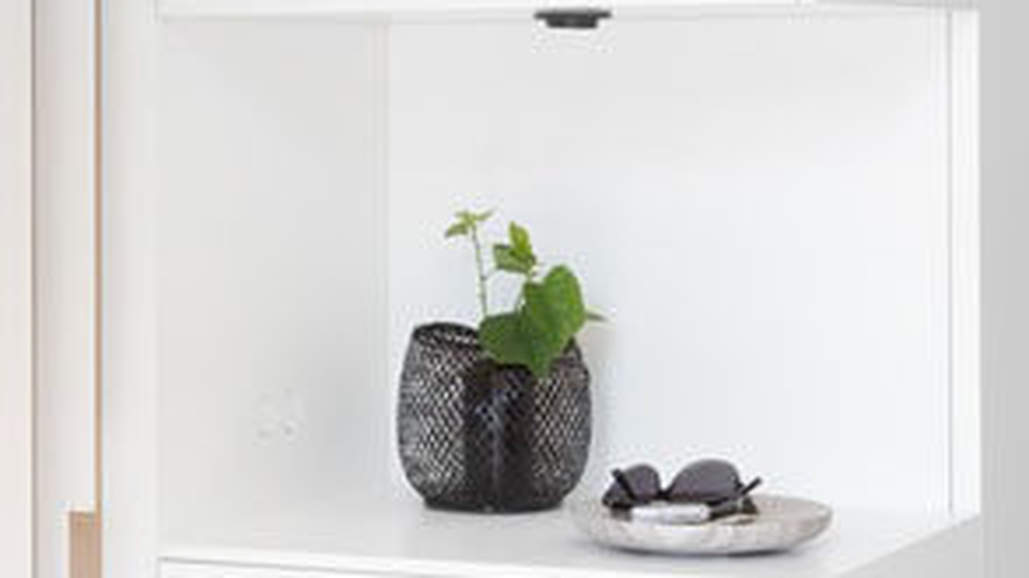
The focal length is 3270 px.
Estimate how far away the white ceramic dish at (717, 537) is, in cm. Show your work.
Edges: (579, 535), (832, 521)
True span ≈ 20.9 cm
Span in the image = sqrt((832 - 579)^2 + (535 - 521)^2) = 253 px
Depth = focal length * true span / span in the image = 3270 * 20.9 / 253 = 270.1 cm
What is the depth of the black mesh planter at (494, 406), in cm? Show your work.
Edges: (395, 417), (593, 417)
True span ≈ 18.2 cm
Span in the image = 593 - 395 = 198 px
Depth = focal length * true span / span in the image = 3270 * 18.2 / 198 = 300.6 cm
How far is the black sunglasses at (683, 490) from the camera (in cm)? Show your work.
Edges: (602, 492), (758, 492)
True span ≈ 13.3 cm
Span in the image = 758 - 602 = 156 px
Depth = focal length * true span / span in the image = 3270 * 13.3 / 156 = 278.8 cm
